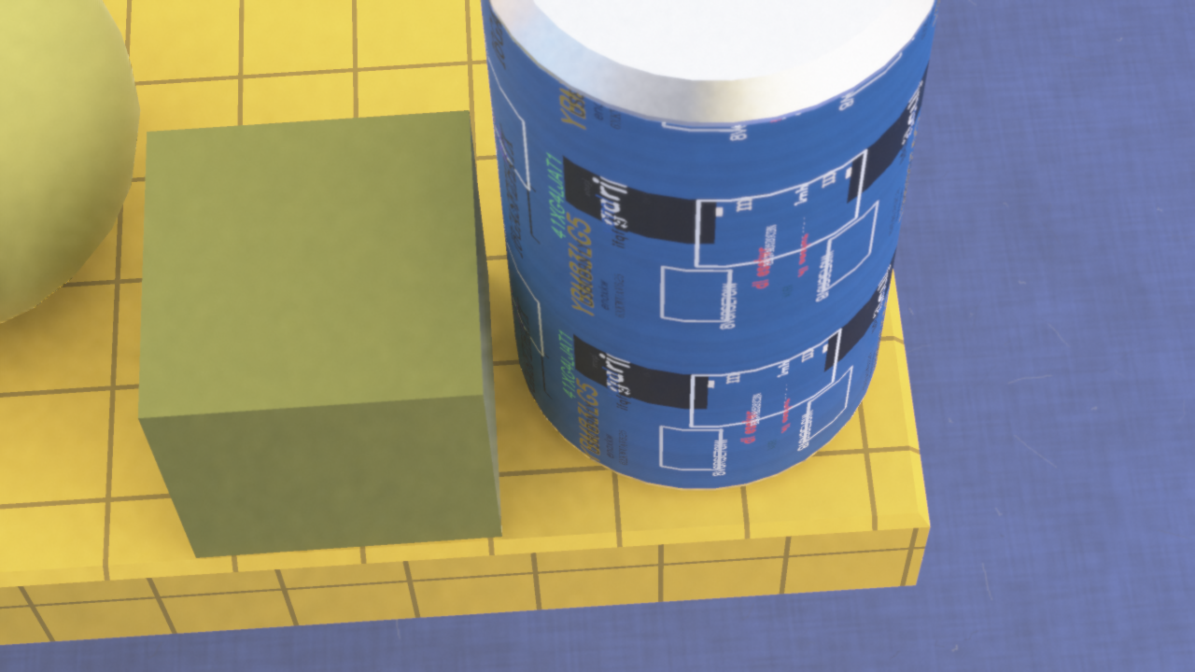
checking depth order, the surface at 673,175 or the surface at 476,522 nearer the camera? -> the surface at 673,175
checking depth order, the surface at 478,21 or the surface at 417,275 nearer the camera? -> the surface at 417,275
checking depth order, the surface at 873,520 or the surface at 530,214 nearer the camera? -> the surface at 530,214
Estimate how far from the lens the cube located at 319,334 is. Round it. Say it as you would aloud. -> thirty-seven centimetres
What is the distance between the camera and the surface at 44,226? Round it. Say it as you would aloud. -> forty centimetres
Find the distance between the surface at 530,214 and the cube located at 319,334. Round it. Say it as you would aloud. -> four centimetres
